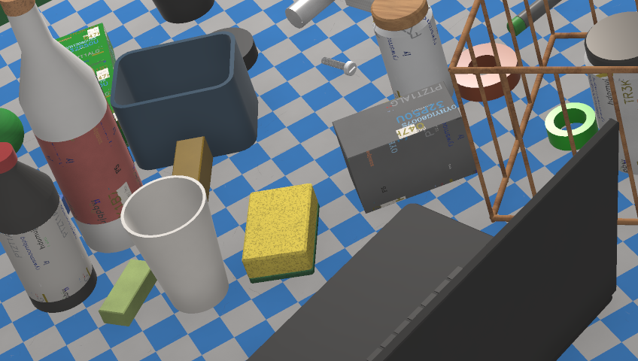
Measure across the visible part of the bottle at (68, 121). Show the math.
Actual span: about 7.5 cm
Edge pixels: (35, 137), (107, 105)
Span in pixels = sqrt((107 - 35)^2 + (137 - 105)^2) = 79 px
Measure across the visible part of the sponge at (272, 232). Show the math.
Actual span: about 6.8 cm
Edge pixels: (245, 230), (317, 236)
Span in pixels = sqrt((317 - 245)^2 + (236 - 230)^2) = 72 px
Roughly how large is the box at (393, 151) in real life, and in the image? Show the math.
Actual span: about 11.7 cm
Edge pixels: (348, 168), (463, 125)
Span in pixels = sqrt((463 - 348)^2 + (168 - 125)^2) = 123 px
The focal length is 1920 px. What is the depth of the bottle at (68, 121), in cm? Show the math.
Depth = focal length * actual span / span in pixels = 1920 * 7.5 / 79 = 182.3 cm
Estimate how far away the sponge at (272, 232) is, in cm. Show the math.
Depth = focal length * actual span / span in pixels = 1920 * 6.8 / 72 = 181.3 cm
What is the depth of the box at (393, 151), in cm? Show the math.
Depth = focal length * actual span / span in pixels = 1920 * 11.7 / 123 = 182.6 cm
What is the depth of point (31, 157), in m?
2.064
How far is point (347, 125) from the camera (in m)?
1.847
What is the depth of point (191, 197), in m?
1.798
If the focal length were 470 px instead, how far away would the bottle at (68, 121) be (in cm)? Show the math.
Depth = focal length * actual span / span in pixels = 470 * 7.5 / 79 = 44.6 cm
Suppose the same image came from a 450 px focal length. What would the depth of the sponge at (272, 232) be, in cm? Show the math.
Depth = focal length * actual span / span in pixels = 450 * 6.8 / 72 = 42.5 cm
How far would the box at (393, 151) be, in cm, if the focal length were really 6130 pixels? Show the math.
Depth = focal length * actual span / span in pixels = 6130 * 11.7 / 123 = 583.1 cm
